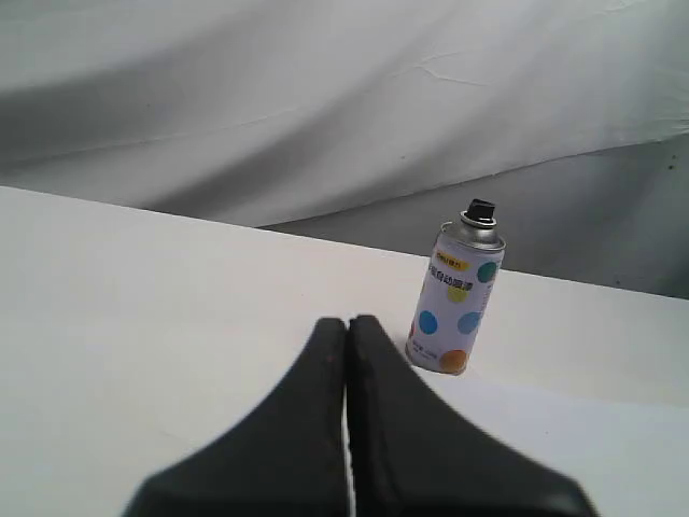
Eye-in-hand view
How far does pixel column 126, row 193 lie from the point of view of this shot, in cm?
About 93.7 cm.
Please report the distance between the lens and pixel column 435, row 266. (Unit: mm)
Pixel column 435, row 266 sits about 470 mm away.
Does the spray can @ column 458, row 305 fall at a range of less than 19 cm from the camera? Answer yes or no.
no
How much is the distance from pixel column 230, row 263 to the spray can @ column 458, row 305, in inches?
Around 10.9 in.
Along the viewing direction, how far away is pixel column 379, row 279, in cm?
It's roughly 64.8 cm from the lens.
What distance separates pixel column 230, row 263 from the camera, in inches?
Pixel column 230, row 263 sits about 24.3 in away.
